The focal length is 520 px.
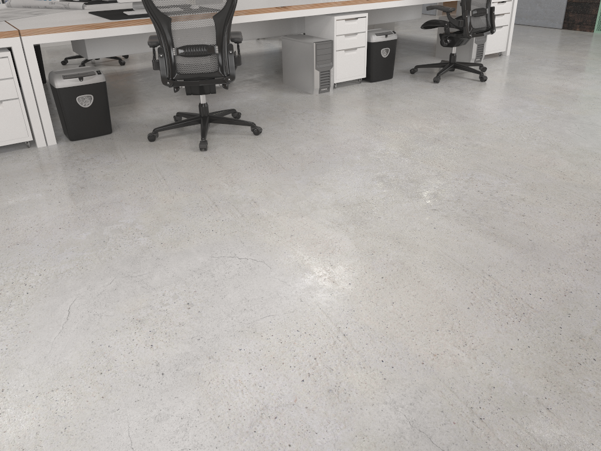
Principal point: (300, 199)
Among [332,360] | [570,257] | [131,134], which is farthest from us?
[131,134]

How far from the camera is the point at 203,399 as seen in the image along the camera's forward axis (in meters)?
1.54

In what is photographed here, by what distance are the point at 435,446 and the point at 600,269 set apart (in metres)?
1.18

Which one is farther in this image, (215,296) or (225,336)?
(215,296)

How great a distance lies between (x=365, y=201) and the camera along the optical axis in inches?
106

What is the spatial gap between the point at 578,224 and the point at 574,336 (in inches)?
34.0

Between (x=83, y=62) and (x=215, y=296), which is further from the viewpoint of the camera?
(x=83, y=62)

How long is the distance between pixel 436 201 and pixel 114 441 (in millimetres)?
1874

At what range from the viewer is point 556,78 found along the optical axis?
504 cm

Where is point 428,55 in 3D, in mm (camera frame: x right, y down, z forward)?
(1544, -1729, 6260)

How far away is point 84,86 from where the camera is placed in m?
3.56

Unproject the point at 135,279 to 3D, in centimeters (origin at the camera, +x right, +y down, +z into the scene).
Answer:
(-67, 33, 210)

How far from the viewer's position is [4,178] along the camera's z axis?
308 cm

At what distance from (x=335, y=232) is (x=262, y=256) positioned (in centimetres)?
38

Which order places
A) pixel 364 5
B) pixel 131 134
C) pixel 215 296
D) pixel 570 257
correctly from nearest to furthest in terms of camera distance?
pixel 215 296 → pixel 570 257 → pixel 131 134 → pixel 364 5

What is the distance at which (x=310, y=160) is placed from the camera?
325cm

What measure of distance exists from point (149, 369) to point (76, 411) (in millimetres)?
237

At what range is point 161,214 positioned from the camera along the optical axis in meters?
2.62

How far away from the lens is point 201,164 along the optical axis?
3220 millimetres

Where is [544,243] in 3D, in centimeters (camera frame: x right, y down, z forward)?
(107, 20, 228)

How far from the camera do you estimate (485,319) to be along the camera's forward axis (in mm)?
1833

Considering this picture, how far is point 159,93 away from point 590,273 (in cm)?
396

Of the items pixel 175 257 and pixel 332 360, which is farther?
pixel 175 257
